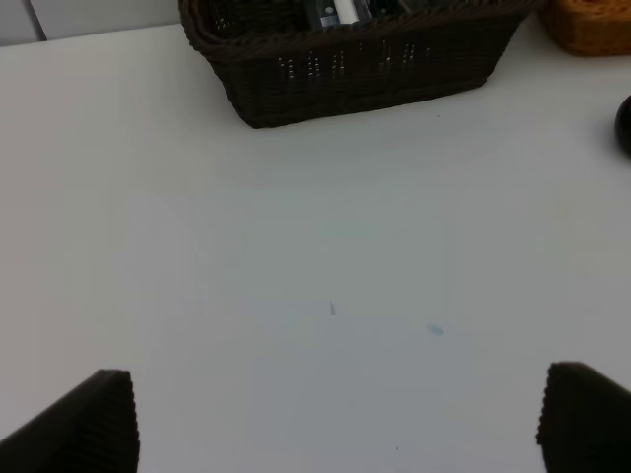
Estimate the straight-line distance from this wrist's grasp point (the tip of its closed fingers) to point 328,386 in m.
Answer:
0.275

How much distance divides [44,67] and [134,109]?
0.385ft

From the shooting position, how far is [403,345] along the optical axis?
1.340ft

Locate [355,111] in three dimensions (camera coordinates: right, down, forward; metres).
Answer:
(0.031, -0.118, 0.547)

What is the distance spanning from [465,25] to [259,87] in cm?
17.3

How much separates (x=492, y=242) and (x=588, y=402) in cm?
37.2

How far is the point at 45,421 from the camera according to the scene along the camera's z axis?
0.097 m

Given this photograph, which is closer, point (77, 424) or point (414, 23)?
point (77, 424)

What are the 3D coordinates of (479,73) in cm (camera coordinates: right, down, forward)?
(14.3, -15.1, 54.4)

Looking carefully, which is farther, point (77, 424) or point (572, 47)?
point (572, 47)

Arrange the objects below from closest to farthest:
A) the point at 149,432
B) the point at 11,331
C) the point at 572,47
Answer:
1. the point at 149,432
2. the point at 11,331
3. the point at 572,47

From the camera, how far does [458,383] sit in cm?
39.1

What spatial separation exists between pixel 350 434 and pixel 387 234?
161 mm

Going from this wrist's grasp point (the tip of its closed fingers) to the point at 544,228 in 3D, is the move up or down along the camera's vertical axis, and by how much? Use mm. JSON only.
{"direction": "up", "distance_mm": 40}

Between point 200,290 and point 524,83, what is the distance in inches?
14.38

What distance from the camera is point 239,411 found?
38.2cm

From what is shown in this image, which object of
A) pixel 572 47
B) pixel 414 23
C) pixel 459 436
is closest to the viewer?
pixel 459 436

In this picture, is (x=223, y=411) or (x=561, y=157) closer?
(x=223, y=411)

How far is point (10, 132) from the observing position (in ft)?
1.766

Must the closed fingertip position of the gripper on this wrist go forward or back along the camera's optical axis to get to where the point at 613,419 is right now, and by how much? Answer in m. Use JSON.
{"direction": "back", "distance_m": 0.029}

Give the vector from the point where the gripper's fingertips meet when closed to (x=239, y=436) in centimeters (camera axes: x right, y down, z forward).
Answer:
(-5.4, 9.1, 24.8)

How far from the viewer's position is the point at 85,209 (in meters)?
0.484

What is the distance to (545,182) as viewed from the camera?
49.9cm

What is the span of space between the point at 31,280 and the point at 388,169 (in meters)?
0.293

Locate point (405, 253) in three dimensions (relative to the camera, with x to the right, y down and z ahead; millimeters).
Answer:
(65, 10, 456)

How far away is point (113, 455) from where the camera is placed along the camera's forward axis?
0.331ft

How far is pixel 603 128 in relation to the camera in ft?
1.762
